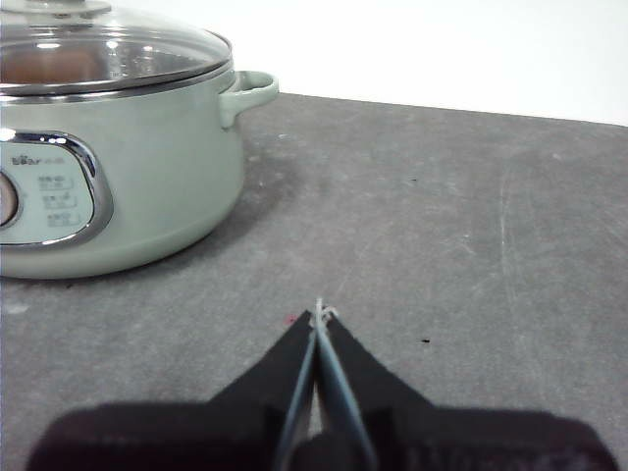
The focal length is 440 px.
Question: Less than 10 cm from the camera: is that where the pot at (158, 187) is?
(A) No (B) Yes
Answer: A

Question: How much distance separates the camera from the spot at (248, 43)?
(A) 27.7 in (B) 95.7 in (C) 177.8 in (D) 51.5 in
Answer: A

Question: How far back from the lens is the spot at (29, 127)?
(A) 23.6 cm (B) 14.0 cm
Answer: A

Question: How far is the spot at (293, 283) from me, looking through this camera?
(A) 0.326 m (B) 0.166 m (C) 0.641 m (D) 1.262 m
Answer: A

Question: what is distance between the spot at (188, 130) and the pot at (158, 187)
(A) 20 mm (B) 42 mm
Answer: B

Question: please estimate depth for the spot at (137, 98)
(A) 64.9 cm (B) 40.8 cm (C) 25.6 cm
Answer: C

